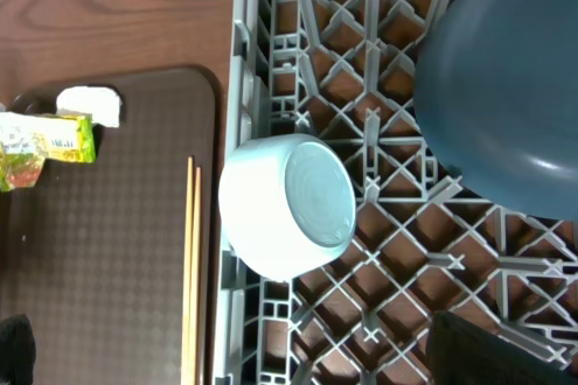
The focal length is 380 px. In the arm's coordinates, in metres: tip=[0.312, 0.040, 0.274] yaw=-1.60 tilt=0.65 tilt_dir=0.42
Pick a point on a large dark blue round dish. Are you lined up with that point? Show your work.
Large dark blue round dish: at (514, 82)
Going straight down, the gripper lands at: (327, 287)
Gap right in the image ≈ 0.130 m
Gap up in the image ≈ 0.138 m
Image right, in the arm's axes = (cos(yaw), sin(yaw)) = (cos(-1.60), sin(-1.60)) = (-0.029, -1.000)
Image up, in the arm's axes = (-sin(yaw), cos(yaw)) = (1.000, -0.029)
Move = gap right × image right + gap up × image up = 0.130 × (-0.029, -1.000) + 0.138 × (1.000, -0.029) = (0.134, -0.134) m
New position = tip + move = (0.312, 0.040) + (0.134, -0.134) = (0.446, -0.094) m
Distance to move = √(0.134² + (-0.134)²) = 0.190 m
Lined up (within 0.02 m)? 0.190 ≥ 0.02, so no
